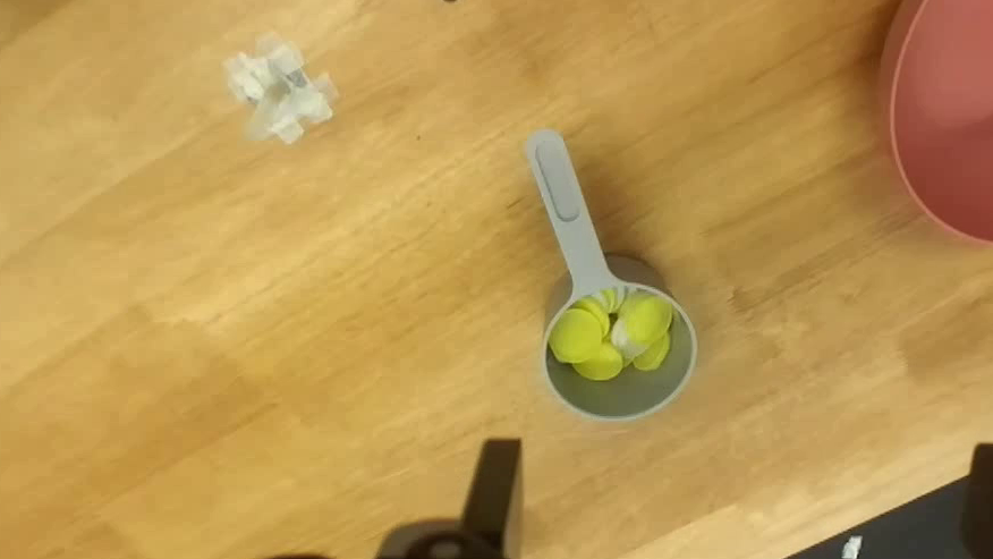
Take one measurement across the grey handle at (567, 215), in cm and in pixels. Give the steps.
Physical size: about 8.6 cm
Endpoints: (535, 131), (596, 291)
Size in pixels = sqrt((596 - 535)^2 + (291 - 131)^2) = 171 px
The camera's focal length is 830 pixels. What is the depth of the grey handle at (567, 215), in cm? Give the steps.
Distance = focal length * physical size / size in pixels = 830 * 8.6 / 171 = 41.7 cm
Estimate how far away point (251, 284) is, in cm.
48.0
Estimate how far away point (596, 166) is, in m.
0.463
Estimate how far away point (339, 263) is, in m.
0.479
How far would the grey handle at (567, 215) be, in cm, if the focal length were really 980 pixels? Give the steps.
Distance = focal length * physical size / size in pixels = 980 * 8.6 / 171 = 49.3 cm
